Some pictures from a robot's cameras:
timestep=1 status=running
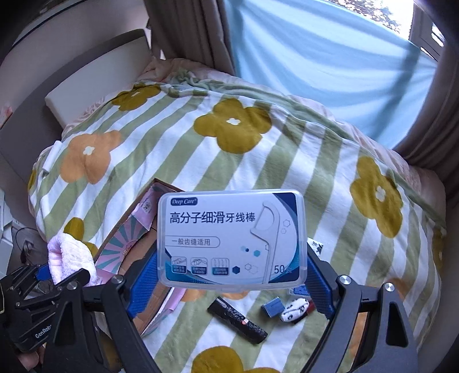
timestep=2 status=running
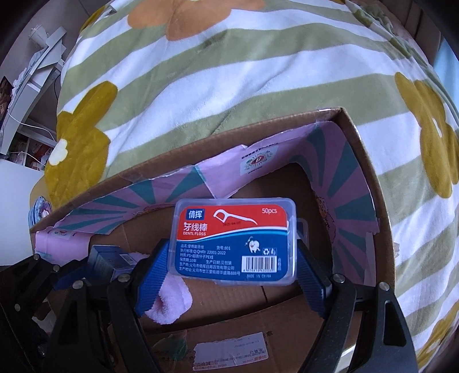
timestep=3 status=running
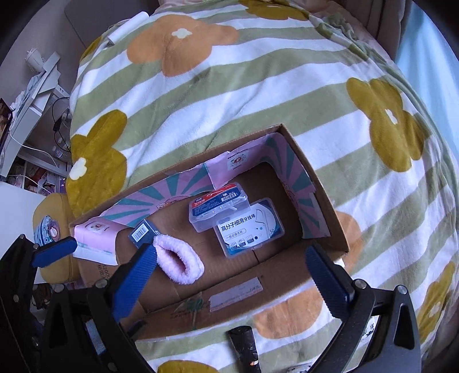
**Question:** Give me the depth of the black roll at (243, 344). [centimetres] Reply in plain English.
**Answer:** 21.2 cm, roughly.

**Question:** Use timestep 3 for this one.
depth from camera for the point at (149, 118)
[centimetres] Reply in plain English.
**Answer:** Around 30.5 cm.

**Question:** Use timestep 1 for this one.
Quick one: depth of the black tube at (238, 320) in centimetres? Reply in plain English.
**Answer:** Looks like 30.6 cm.

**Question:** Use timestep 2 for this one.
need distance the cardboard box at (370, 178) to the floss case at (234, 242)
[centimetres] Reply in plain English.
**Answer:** Around 9.2 cm.

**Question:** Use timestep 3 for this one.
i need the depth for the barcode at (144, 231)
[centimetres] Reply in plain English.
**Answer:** It's roughly 22.6 cm from the lens.

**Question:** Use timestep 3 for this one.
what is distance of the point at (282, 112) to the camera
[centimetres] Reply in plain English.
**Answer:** Around 28.1 cm.

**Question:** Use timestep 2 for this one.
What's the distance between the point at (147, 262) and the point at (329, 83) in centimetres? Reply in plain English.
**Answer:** I get 27.5 cm.

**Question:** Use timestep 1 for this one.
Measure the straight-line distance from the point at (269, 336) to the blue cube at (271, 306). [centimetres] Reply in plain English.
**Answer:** Around 8.6 cm, point to point.

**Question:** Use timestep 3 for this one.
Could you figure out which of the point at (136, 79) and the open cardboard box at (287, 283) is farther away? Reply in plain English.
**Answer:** the point at (136, 79)

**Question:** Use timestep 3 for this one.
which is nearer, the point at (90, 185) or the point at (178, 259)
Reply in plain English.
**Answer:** The point at (178, 259) is closer.

